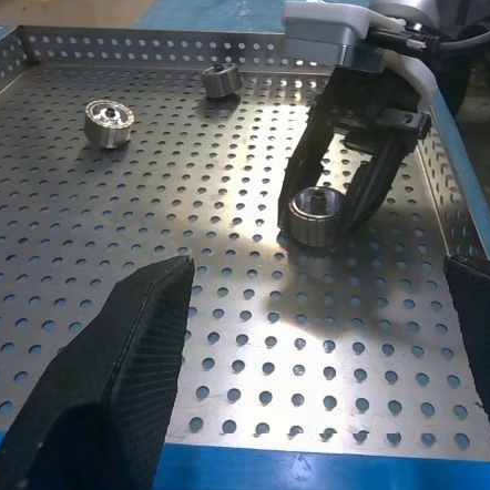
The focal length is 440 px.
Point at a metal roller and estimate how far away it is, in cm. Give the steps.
Pixel: (221, 79)
Opposite edges: (203, 85), (238, 76)
Span in the image = √((238 − 203)² + (85 − 76)²) = 36 px
True span ≈ 3.3 cm
Distance from the camera = focal length × true span / span in the image = 440 × 3.3 / 36 = 40.3 cm
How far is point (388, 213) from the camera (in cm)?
29.1
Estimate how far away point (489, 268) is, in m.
0.09
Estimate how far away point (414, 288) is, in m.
0.24
